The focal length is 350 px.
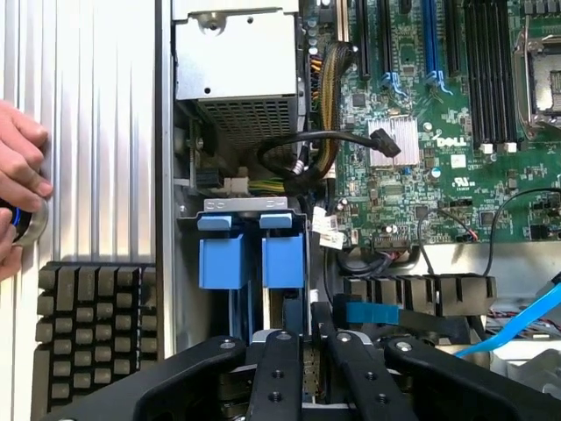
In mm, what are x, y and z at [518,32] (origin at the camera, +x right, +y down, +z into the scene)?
(218, -166, 312)

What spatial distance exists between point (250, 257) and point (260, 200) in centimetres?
3.7

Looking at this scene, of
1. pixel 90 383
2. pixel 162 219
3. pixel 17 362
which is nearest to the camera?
pixel 162 219

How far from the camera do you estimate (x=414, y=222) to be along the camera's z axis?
1.008 ft

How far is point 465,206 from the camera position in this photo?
0.303 meters

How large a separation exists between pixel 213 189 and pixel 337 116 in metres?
0.100

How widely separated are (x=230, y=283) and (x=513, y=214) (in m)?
0.267

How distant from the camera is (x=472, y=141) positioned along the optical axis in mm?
309

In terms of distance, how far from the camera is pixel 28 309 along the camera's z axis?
34.0cm

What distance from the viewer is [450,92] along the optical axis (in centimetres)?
29.6

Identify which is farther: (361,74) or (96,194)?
(96,194)

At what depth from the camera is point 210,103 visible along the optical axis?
0.600 ft

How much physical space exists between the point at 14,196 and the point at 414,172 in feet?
1.190

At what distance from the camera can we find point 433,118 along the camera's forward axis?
312 mm

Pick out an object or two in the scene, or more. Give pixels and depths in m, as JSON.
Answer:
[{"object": "black ribbed block", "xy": [87, 324], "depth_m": 0.309}, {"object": "round metal knob", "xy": [31, 224], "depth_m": 0.328}]

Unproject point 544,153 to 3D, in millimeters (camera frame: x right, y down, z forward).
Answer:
(237, -55, 305)

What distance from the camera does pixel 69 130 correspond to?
0.353m

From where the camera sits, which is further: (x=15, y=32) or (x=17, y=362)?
(x=15, y=32)
